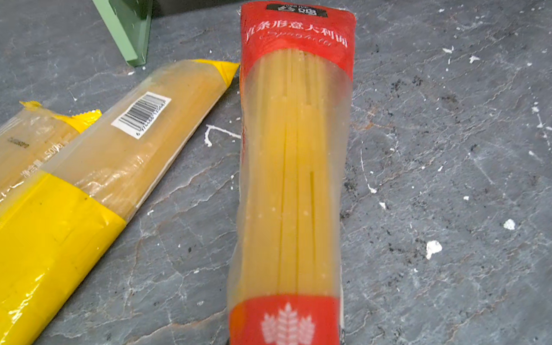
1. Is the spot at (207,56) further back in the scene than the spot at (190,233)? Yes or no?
Yes.
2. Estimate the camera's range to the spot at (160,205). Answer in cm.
It's roughly 21.2cm from the lens.
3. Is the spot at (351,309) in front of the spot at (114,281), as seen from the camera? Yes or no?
Yes.
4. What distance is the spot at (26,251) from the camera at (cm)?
Roughly 16.2cm from the viewpoint.
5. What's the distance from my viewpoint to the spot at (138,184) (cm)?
Its depth is about 19.3cm.
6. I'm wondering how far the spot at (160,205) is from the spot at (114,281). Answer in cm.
Estimated: 5.5cm.
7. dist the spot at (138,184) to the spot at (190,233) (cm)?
The distance is about 4.5cm.
